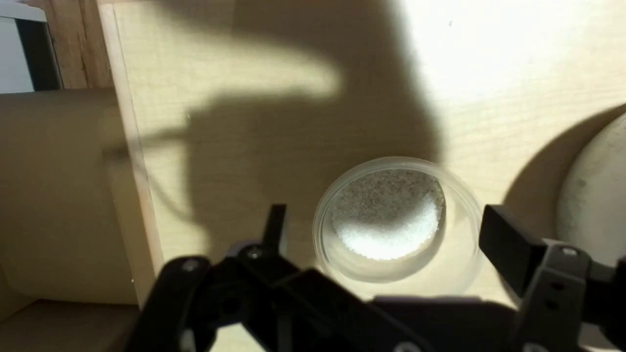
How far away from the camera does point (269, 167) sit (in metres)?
0.36

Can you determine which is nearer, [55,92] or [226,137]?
[226,137]

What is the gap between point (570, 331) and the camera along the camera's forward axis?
0.246 ft

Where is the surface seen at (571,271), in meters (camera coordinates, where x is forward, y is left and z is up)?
(0.106, -0.075, -0.028)

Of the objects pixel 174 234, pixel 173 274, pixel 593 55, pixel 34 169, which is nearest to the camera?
pixel 173 274

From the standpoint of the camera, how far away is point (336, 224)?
14.62 inches

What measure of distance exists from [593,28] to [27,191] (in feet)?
3.26

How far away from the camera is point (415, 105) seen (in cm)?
32.6

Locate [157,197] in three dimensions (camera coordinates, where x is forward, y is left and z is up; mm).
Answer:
(384, 170, -22)

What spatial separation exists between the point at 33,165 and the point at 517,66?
89.1cm

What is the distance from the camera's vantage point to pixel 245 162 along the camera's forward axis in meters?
0.36

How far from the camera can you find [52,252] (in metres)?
0.82

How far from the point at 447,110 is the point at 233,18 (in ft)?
0.69

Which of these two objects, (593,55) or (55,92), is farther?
(55,92)

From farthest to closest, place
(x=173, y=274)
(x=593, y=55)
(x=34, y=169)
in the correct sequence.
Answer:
(x=34, y=169) → (x=593, y=55) → (x=173, y=274)

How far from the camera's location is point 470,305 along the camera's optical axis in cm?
9.4

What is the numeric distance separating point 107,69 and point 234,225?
3.442 ft

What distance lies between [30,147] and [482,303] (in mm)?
914

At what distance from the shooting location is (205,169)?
36.8 centimetres

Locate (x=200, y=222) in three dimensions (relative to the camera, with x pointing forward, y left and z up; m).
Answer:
(0.388, 0.125, -0.049)

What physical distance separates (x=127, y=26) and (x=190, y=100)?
0.283ft

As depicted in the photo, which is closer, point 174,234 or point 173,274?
point 173,274

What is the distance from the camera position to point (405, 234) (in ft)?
1.20
